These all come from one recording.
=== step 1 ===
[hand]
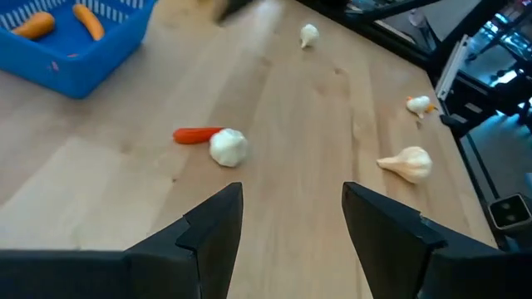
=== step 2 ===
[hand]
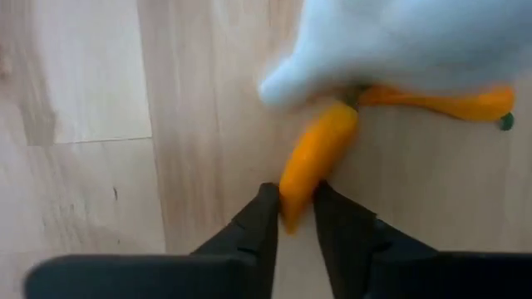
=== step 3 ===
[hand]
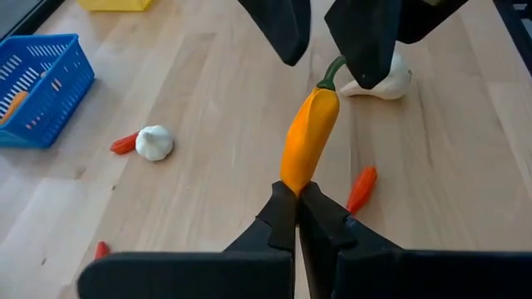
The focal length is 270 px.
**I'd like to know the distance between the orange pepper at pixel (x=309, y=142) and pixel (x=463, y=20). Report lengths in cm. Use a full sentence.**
The distance of the orange pepper at pixel (x=309, y=142) from pixel (x=463, y=20) is about 38.0 cm.

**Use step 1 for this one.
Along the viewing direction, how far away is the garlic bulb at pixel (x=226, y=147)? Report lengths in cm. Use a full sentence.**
The garlic bulb at pixel (x=226, y=147) lies at roughly 25.3 cm from the camera.

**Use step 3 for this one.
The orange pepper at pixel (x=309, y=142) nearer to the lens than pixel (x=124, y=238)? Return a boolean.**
True

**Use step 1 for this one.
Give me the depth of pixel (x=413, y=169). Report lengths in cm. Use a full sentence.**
The z-distance from the camera to pixel (x=413, y=169) is 34.4 cm.

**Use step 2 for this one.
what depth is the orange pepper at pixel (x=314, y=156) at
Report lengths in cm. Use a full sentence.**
The depth at the orange pepper at pixel (x=314, y=156) is 8.9 cm.

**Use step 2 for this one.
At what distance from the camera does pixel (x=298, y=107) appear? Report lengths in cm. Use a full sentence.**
The distance from the camera to pixel (x=298, y=107) is 9.6 cm.

